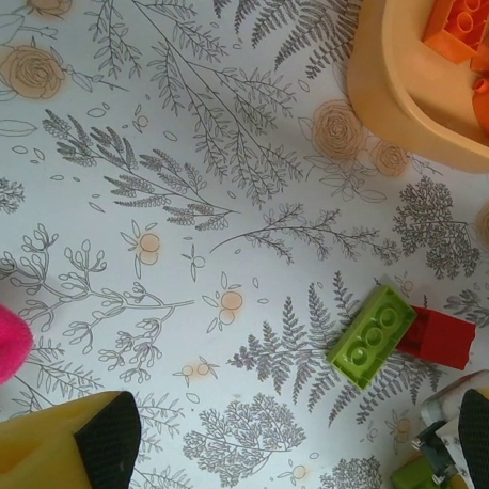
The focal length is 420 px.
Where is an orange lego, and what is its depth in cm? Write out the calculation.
Pixel: (456, 26)
Opposite edges: (430, 18), (483, 34)
Apparent span = √((483 − 430)² + (34 − 18)²) = 55 px
Physical span ≈ 3.7 cm
Depth = focal length × physical span ÷ apparent span = 420 × 3.7 ÷ 55 = 28.3 cm
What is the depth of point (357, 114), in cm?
27.0
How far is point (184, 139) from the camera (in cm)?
23.8
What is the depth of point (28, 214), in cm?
21.3
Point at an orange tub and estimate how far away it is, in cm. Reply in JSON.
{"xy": [419, 80], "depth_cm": 28.7}
